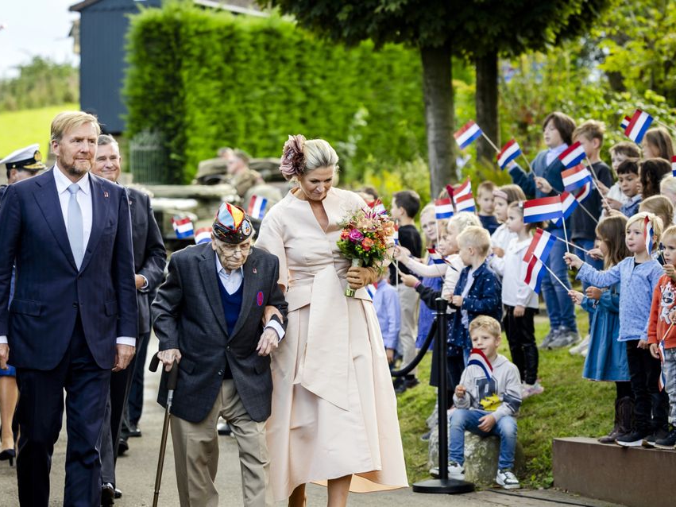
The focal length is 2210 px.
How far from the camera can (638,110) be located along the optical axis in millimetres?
20080

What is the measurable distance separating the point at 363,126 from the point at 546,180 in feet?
102

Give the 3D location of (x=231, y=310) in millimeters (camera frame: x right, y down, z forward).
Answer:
(-627, 335, 13017)

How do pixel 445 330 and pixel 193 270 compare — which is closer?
pixel 193 270

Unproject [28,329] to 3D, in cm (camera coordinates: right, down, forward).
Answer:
(-162, 40, 1160)

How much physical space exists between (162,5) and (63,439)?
32.7 meters

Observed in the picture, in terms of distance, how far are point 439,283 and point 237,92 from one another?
29.2m

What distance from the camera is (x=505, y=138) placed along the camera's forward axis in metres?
35.6

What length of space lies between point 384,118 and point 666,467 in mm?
39646

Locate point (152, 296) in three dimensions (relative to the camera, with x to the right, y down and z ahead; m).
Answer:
(-1.59, 0.37, 18.92)

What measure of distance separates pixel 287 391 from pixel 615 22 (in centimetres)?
2796

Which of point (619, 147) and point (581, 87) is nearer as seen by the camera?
point (619, 147)

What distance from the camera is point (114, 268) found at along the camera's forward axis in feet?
40.2

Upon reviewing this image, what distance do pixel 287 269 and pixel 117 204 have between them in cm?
144

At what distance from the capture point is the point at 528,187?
22.8 m

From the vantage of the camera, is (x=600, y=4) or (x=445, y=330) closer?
(x=445, y=330)

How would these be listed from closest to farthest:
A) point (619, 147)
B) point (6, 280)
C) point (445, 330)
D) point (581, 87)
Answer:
point (6, 280)
point (445, 330)
point (619, 147)
point (581, 87)

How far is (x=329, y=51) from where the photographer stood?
51157 mm

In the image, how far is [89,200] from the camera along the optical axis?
12071 mm

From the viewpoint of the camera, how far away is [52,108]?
79.8 metres

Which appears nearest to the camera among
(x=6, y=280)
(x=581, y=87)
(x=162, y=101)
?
(x=6, y=280)

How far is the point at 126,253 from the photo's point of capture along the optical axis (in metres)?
12.3

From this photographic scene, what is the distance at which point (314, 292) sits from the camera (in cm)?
1308
